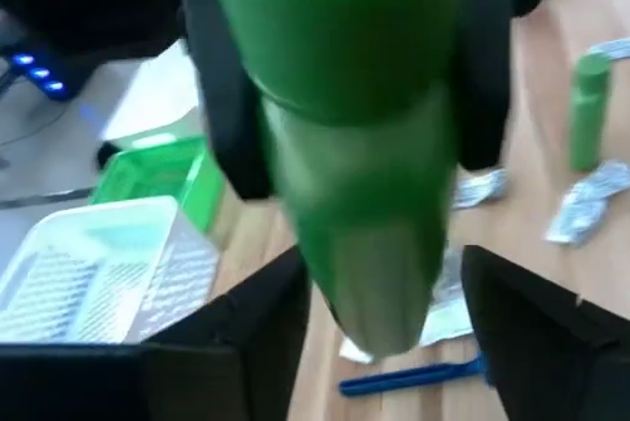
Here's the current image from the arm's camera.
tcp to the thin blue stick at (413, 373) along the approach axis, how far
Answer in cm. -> 13.2 centimeters
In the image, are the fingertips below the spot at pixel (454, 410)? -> no
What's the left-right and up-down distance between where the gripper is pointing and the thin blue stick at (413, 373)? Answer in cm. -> right by 3.4 centimeters; down by 16.1 centimeters
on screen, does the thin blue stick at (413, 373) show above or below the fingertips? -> below
